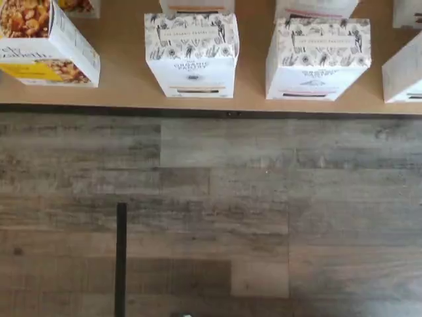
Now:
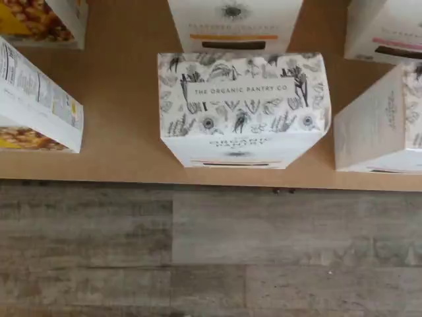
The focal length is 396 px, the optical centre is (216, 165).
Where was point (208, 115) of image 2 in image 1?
[171, 48]
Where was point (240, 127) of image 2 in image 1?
[189, 54]
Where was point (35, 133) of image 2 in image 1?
[73, 66]
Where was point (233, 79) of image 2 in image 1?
[185, 27]
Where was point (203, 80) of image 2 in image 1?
[169, 28]
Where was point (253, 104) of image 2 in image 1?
[196, 41]
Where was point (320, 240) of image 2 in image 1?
[261, 151]
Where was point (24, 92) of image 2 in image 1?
[68, 38]
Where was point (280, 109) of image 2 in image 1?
[210, 44]
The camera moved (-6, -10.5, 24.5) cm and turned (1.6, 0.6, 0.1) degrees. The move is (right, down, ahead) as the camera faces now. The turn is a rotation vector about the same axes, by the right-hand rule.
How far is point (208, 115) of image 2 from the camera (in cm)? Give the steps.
Same point in image 1: (171, 48)
Lens distortion: small
Corrected for the turn = (171, 48) rotated by (-1.6, -0.6, -0.1) degrees = (167, 60)
Disparity in y = 60 - 115 = -55 px
Pixels from centre = 60 - 165 = -105 px
Depth = (focal length · move down - pixels from centre · move ahead) / disparity = (396 · (-10.5) - (-105) · 24.5) / (-55) = (-4158 - (-2572.5)) / (-55) = -1585.5 / (-55) = 28.8 cm
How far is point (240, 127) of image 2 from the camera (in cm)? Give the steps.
Same point in image 1: (189, 54)
Lens distortion: small
Corrected for the turn = (189, 54) rotated by (-1.6, -0.6, -0.1) degrees = (185, 66)
Disparity in y = 66 - 127 = -61 px
Pixels from centre = 66 - 165 = -99 px
Depth = (focal length · move down - pixels from centre · move ahead) / disparity = (396 · (-10.5) - (-99) · 24.5) / (-61) = (-4158 - (-2425.5)) / (-61) = -1732.5 / (-61) = 28.4 cm
